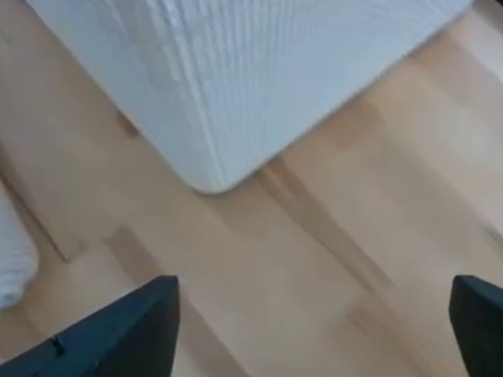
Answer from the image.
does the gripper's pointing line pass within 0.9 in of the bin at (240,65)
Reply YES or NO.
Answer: NO
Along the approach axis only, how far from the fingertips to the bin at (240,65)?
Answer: 9.8 cm
